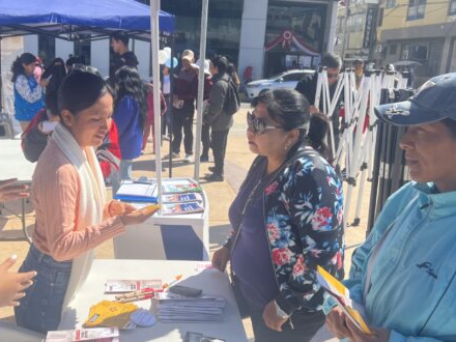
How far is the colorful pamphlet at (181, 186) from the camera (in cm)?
347.3
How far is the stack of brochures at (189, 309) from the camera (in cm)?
192.4
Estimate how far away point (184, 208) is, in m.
3.01
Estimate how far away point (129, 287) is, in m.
2.13
